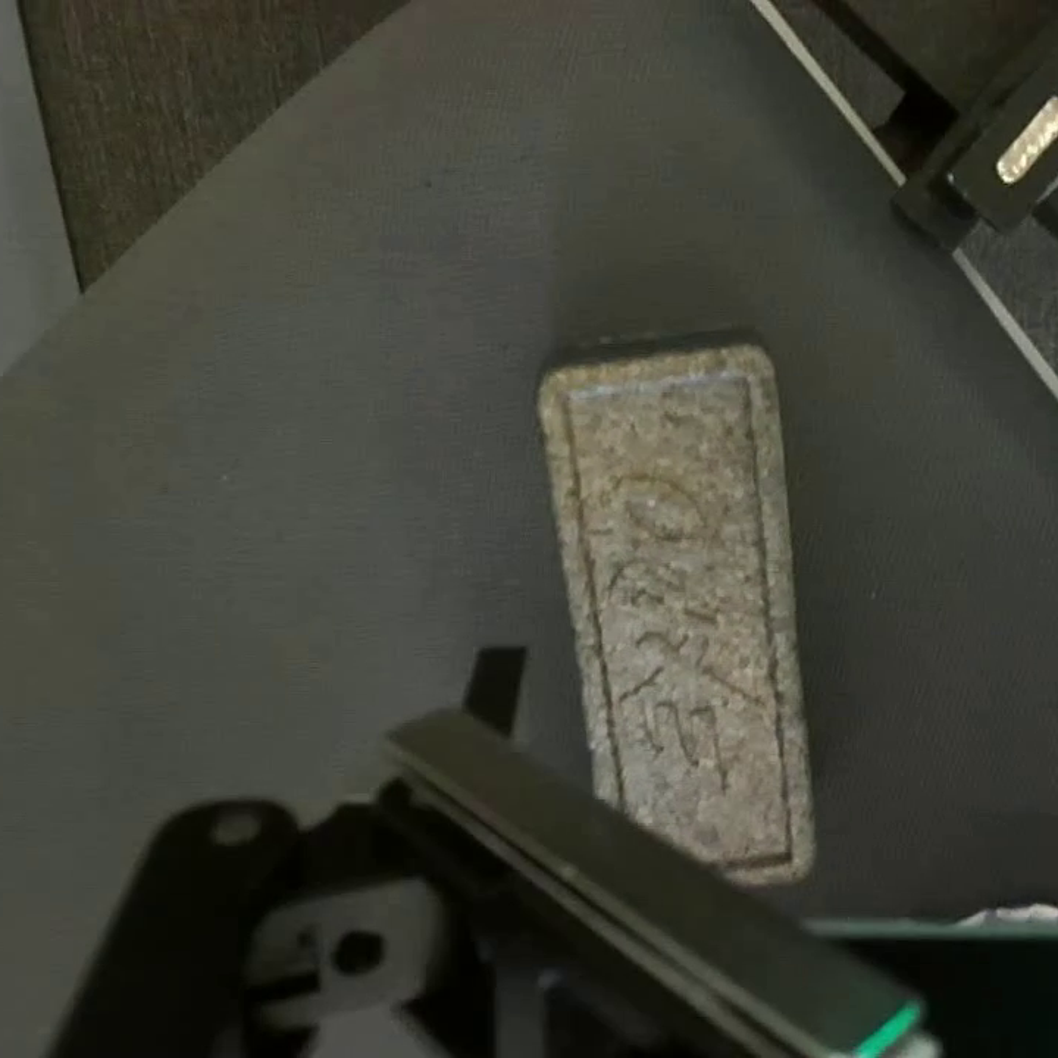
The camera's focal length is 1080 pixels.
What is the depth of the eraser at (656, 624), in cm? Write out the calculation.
Physical span ≈ 5.3 cm
Opposite edges: (574, 633), (795, 609)
Span in the image = √((795 − 574)² + (633 − 609)²) = 222 px
Distance from the camera = focal length × physical span / span in the image = 1080 × 5.3 / 222 = 25.8 cm
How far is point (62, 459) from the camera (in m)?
0.264
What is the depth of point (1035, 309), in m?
0.274
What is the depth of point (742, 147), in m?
0.253
